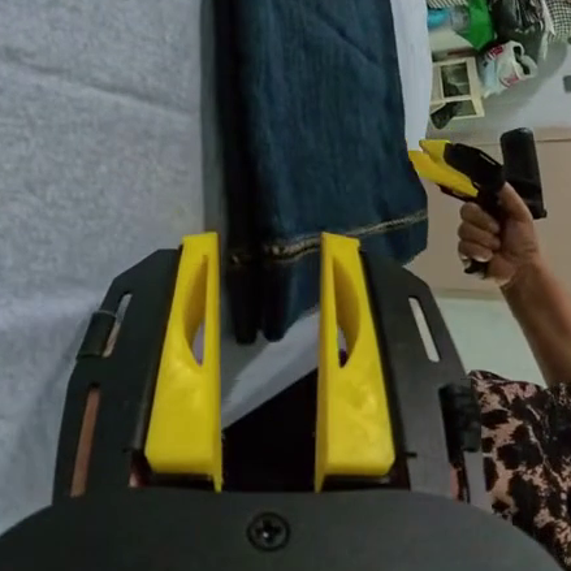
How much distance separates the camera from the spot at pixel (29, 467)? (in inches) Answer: That's 5.5 in.
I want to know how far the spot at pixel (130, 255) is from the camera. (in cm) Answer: Roughly 18.6 cm from the viewpoint.
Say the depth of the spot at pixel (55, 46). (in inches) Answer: 5.1 in.
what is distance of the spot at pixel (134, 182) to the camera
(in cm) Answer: 18.3 cm from the camera.
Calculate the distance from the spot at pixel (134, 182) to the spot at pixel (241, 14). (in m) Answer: 0.140 m or so.
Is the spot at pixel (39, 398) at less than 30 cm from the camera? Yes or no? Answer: yes
